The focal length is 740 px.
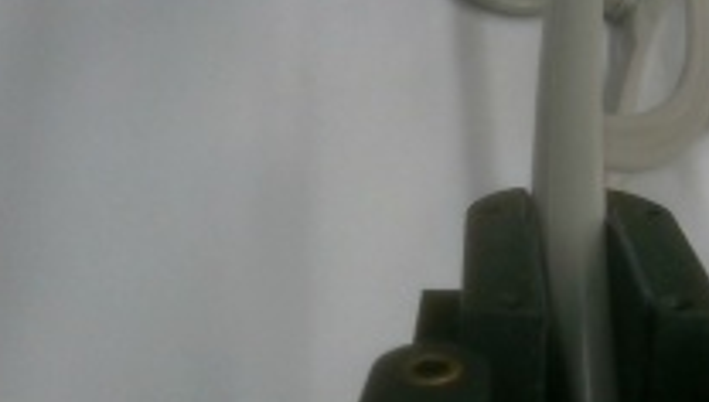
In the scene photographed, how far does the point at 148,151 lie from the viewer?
0.219m

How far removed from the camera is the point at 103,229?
8.23 inches

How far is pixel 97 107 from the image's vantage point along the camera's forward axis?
0.222 meters

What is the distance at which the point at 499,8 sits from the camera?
0.833 ft

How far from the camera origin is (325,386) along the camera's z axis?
20.0cm

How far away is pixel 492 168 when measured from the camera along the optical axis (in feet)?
0.762

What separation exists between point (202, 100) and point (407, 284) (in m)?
0.080

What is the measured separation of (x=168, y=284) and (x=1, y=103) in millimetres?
68

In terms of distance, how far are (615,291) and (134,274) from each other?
0.494ft

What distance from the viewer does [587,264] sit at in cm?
8.6

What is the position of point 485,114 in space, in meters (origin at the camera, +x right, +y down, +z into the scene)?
(0.044, -0.029, 0.240)

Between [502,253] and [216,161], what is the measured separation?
0.490ft

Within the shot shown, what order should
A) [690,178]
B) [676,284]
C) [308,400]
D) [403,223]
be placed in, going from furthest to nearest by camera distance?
[690,178]
[403,223]
[308,400]
[676,284]

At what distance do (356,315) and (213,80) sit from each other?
0.082 metres

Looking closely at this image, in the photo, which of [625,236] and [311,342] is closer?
[625,236]

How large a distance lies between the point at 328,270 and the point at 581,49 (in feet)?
0.404

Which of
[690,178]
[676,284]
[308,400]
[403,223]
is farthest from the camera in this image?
[690,178]

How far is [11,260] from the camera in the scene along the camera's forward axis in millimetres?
203

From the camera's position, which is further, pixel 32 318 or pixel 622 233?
pixel 32 318

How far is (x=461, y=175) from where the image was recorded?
23.0 centimetres

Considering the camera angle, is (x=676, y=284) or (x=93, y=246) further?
(x=93, y=246)

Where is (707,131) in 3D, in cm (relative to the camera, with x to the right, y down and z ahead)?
(12.7, -2.5, 25.0)

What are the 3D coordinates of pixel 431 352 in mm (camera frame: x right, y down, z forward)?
(7, 14, 70)
